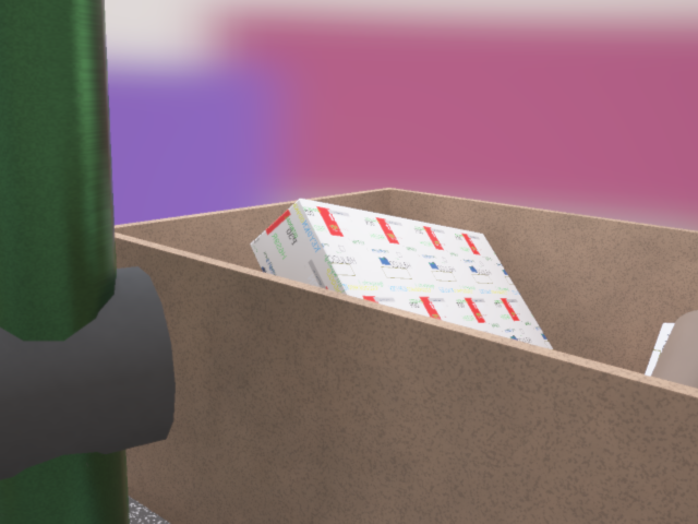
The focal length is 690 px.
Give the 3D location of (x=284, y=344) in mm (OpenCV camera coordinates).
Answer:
(-40, 51, 427)

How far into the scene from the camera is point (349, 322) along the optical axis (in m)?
0.388

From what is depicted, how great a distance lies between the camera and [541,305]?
736 mm

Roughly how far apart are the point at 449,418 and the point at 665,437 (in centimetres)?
10.7

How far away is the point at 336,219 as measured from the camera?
0.513m

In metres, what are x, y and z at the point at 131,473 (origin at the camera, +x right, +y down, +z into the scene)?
(-0.178, 0.173, 0.573)

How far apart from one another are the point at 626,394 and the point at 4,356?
26.6cm

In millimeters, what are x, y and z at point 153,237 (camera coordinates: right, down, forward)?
(-166, -21, 593)

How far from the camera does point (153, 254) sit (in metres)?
0.501

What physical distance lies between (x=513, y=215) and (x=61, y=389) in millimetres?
538

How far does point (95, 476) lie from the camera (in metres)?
0.339

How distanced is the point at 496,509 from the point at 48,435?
215 mm

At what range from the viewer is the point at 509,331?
63.0cm

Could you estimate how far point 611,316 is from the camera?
2.257ft

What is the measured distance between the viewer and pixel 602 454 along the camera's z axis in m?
0.303

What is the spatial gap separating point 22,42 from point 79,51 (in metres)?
0.022

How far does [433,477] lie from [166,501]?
269 mm

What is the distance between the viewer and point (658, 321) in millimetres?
659
